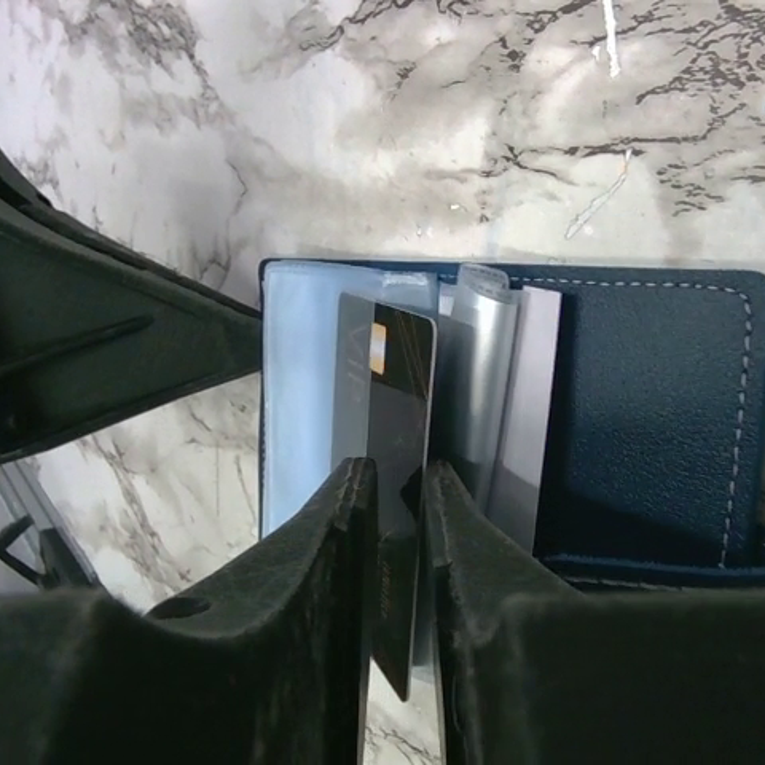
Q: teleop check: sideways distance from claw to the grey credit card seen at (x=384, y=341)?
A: 0.4 centimeters to the left
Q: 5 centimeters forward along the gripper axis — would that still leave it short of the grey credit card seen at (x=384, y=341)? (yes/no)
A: no
